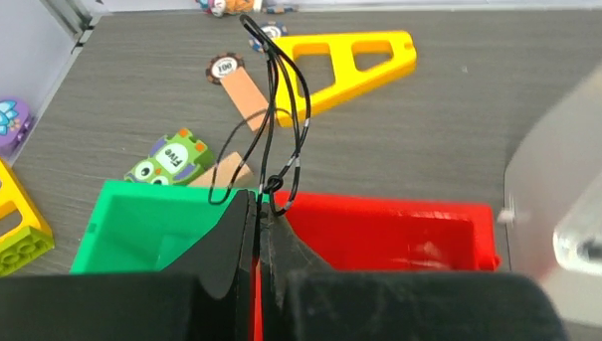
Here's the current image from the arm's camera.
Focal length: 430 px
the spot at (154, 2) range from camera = 505 mm
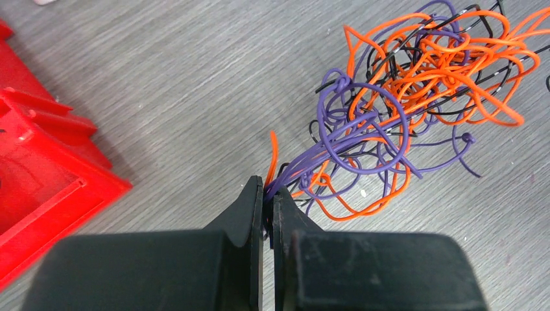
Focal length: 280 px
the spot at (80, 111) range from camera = 204 mm
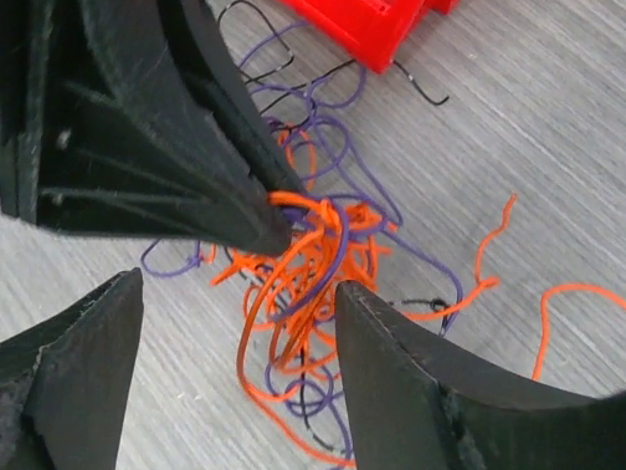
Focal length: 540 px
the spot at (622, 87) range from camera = 270 mm
